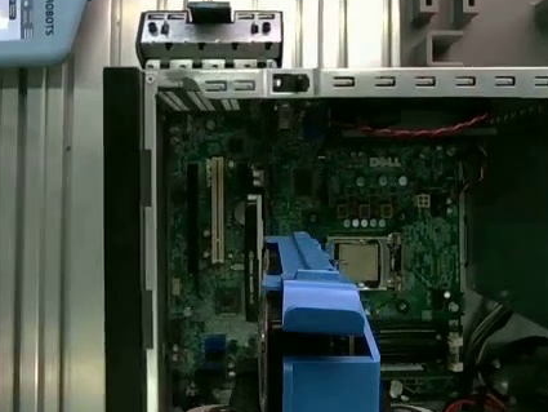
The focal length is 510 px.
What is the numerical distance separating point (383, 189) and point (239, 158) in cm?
12.4

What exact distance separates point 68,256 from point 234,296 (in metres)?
0.149

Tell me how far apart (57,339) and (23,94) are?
8.43 inches

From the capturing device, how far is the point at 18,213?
44.3 centimetres

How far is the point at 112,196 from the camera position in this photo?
269 mm

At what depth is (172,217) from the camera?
1.400 ft

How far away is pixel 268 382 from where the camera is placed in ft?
0.385

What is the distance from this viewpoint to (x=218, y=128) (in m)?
0.424

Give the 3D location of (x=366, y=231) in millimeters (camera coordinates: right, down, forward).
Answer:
(78, 21, 428)

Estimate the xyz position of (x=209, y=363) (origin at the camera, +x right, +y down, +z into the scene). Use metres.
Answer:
(-0.053, 0.129, 0.427)

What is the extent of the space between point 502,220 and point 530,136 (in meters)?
0.072

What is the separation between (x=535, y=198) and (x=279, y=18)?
7.83 inches

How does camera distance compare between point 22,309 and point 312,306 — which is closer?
point 312,306

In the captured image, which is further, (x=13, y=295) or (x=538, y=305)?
(x=13, y=295)

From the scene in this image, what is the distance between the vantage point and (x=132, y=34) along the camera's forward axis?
437mm

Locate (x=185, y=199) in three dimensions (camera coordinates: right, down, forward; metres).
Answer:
(-0.074, -0.006, 0.425)

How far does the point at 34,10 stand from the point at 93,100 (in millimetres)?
84

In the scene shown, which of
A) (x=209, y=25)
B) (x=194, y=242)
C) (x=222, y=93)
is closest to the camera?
(x=222, y=93)

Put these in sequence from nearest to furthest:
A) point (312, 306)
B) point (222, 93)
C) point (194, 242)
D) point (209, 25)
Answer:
point (312, 306) < point (222, 93) < point (209, 25) < point (194, 242)

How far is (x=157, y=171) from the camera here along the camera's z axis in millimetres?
289

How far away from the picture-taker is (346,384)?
110 mm

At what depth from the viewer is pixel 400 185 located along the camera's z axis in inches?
16.86

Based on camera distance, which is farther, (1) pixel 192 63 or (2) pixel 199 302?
(2) pixel 199 302
